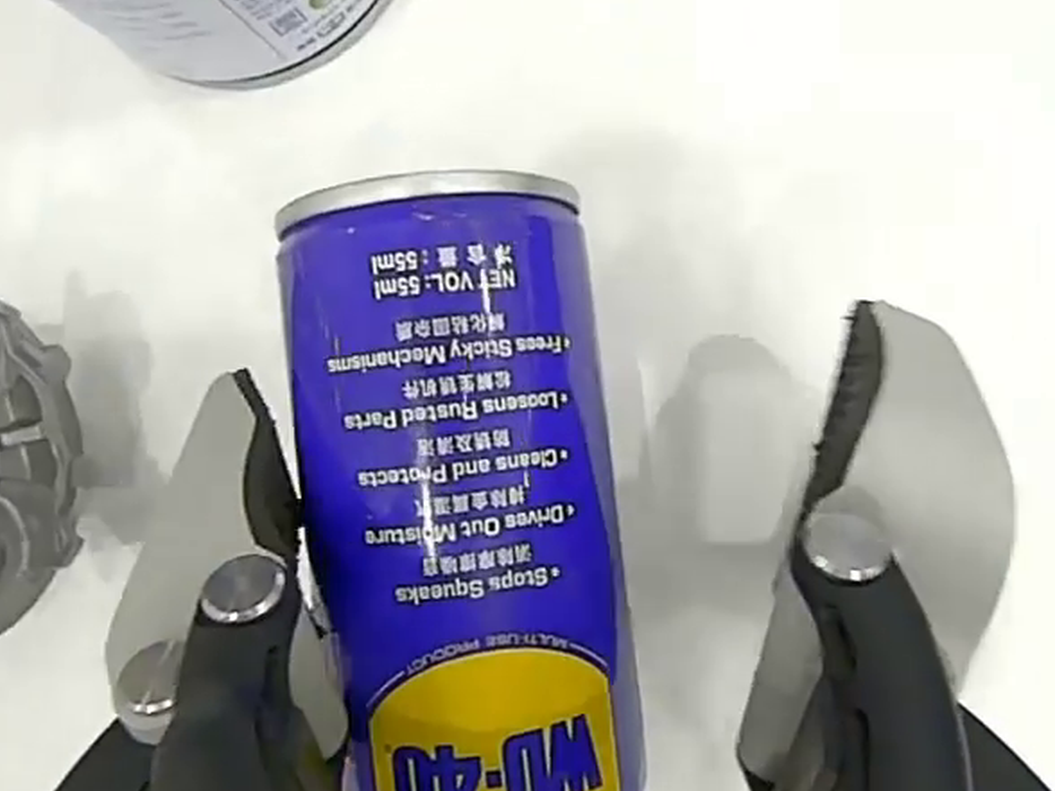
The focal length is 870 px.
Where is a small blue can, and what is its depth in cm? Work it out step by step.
Location: (440, 307)
Endpoints: (311, 552), (614, 517)
Apparent span = √((614 - 311)² + (552 - 517)²) = 305 px
Real span ≈ 3.8 cm
Distance = focal length · real span / apparent span = 870 · 3.8 / 305 = 10.8 cm
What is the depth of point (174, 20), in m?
0.12
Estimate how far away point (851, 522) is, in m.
0.09
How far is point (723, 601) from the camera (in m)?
0.14
